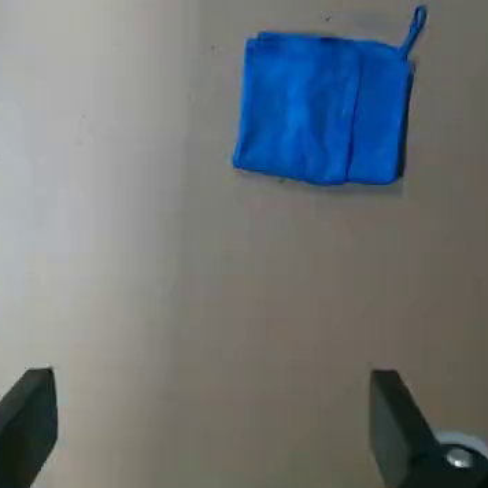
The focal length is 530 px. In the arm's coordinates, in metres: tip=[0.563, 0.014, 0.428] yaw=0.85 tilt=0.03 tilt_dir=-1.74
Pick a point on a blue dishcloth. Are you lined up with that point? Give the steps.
Blue dishcloth: at (324, 100)
Where the gripper would land: (250, 187)
Offset right in the picture ≈ 0.078 m
Offset up in the picture ≈ 0.092 m
Picture right, in the arm's axes = (cos(yaw), sin(yaw)) = (cos(0.85), sin(0.85)) = (0.660, 0.751)
Picture up, in the arm's axes = (-sin(yaw), cos(yaw)) = (-0.751, 0.660)
Move = offset right * picture right + offset up * picture up = 0.078 * (0.660, 0.751) + 0.092 * (-0.751, 0.660) = (-0.018, 0.119) m
Target = tip + move = (0.563, 0.014) + (-0.018, 0.119) = (0.545, 0.133) m
Distance to move = sqrt((-0.018)^2 + 0.119^2) = 0.120 m
Lined up (within 0.02 m)? 0.120 >= 0.02, so no
